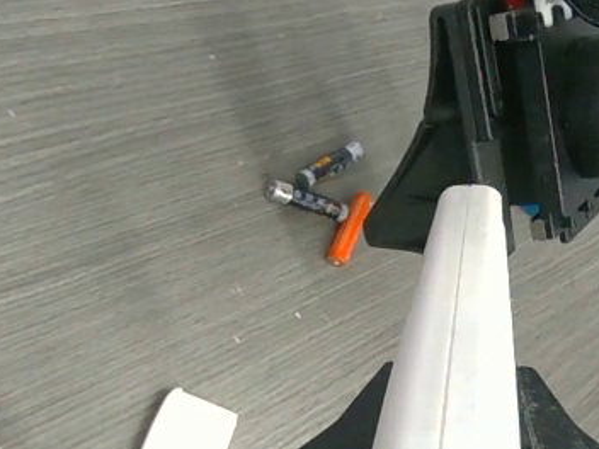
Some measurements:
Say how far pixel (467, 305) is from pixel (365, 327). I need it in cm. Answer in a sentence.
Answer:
Between pixel (467, 305) and pixel (365, 327), the distance is 28.3 cm.
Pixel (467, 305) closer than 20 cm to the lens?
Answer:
yes
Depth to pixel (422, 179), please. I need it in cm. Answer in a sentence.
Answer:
The camera is separated from pixel (422, 179) by 30.7 cm.
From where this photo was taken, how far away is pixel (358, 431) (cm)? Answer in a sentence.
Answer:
The distance from the camera to pixel (358, 431) is 10.3 cm.
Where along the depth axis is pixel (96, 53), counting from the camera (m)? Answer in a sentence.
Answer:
Looking through the camera, pixel (96, 53) is about 0.351 m away.
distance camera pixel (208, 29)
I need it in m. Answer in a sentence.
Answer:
The z-distance from the camera to pixel (208, 29) is 0.384 m.
